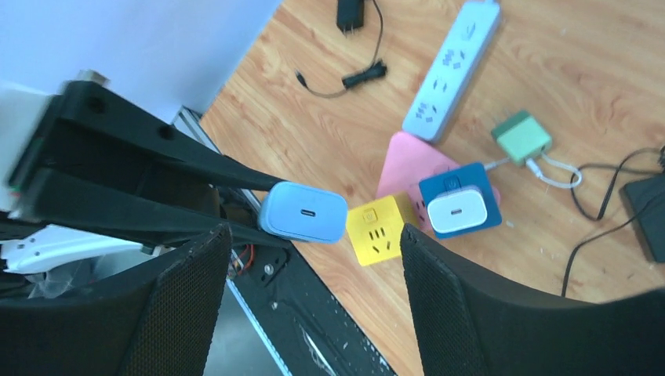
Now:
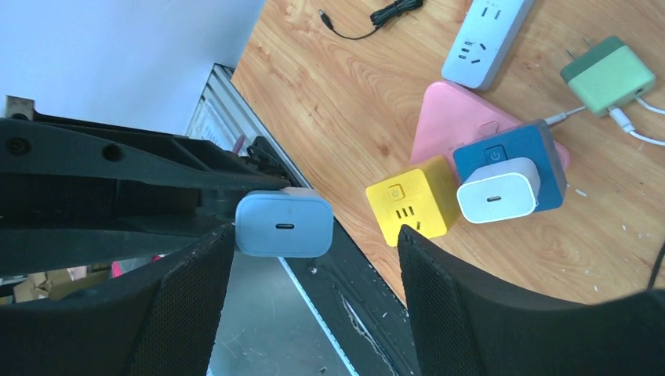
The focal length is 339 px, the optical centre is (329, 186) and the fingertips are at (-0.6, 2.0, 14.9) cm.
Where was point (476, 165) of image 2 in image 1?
[437, 192]
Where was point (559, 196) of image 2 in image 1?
[499, 215]
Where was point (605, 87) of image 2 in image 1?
[521, 143]
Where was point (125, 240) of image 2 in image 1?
[154, 210]
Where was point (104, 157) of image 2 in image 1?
[159, 134]
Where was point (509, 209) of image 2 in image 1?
[468, 220]
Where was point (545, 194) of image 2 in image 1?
[491, 212]
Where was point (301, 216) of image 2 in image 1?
[322, 206]
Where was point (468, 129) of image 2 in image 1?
[425, 170]
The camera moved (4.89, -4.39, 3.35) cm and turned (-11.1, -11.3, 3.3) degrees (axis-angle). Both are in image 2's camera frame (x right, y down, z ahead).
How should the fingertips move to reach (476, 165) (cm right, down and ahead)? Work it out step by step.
Same point in image 1: (437, 192)
Lens distortion: small
Corrected for the turn = (437, 192) rotated by (11.1, 11.3, -3.3) degrees = (518, 114)
Parallax in y = 114 - 165 = -51 px
Pixels from centre = 114 - 186 = -72 px
Depth = (focal length * move down - pixels from centre * move ahead) / parallax = (339 * (-4.39) - (-72) * 3.35) / (-51) = (-1488.21 - (-241.2)) / (-51) = -1247.01 / (-51) = 24.5 cm
Right of the camera = (x - centre x) * depth / focal length = (476 - 329) * 24.5 / 339 = 10.6 cm
Down from the camera = (y - centre y) * depth / focal length = (165 - 186) * 24.5 / 339 = -1.5 cm
From the fingertips = (right, down, depth) - fingertips = (10.6, -1.5, 24.5) - (-0.6, 2.0, 14.9) = (11.2, -3.5, 9.6) cm
Between the fingers? no
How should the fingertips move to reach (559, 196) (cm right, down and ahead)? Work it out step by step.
Same point in image 1: (499, 215)
Lens distortion: small
Corrected for the turn = (499, 215) rotated by (11.1, 11.3, -3.3) degrees = (594, 135)
Parallax in y = 135 - 196 = -61 px
Pixels from centre = 135 - 186 = -51 px
Depth = (focal length * move down - pixels from centre * move ahead) / parallax = (339 * (-4.39) - (-51) * 3.35) / (-61) = (-1488.21 - (-170.85)) / (-61) = -1317.36 / (-61) = 21.6 cm
Right of the camera ~ 14.9 cm
Down from the camera ~ 0.7 cm
From the fingertips = (right, down, depth) - fingertips = (14.9, 0.7, 21.6) - (-0.6, 2.0, 14.9) = (15.5, -1.3, 6.7) cm
Between the fingers? no
